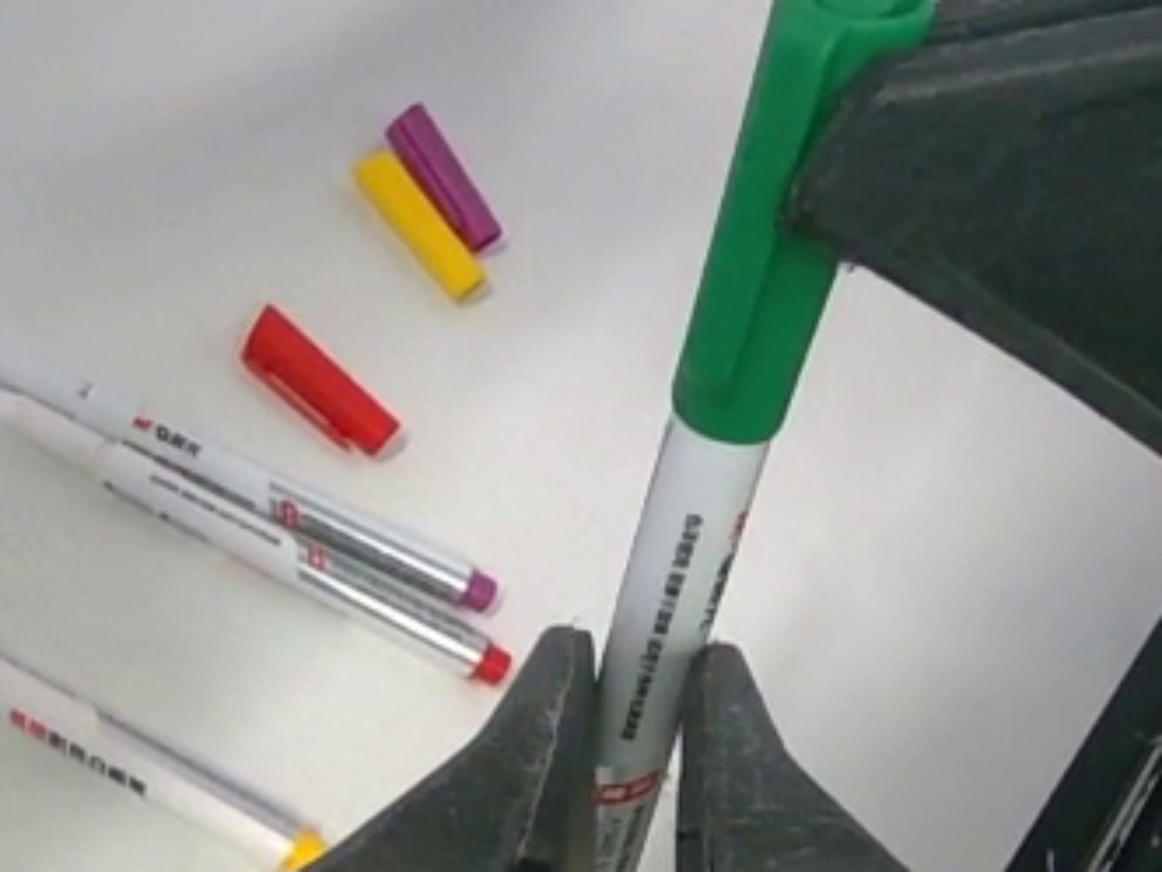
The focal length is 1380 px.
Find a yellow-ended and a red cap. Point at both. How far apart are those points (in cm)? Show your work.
Yellow-ended: at (383, 180), depth ≈ 34.7 cm
Red cap: at (281, 355), depth ≈ 31.5 cm
Difference in the image plane ≈ 5.0 cm
Depth difference = 34.7 − 31.5 = 3.2 cm
Total distance = √(difference in the image plane² + depth difference²) = √(5.0² + 3.2²) = 5.9 cm
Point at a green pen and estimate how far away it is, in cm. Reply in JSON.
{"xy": [848, 8], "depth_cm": 10.6}
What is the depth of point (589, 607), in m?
0.35
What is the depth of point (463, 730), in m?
0.32
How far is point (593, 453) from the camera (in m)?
0.36
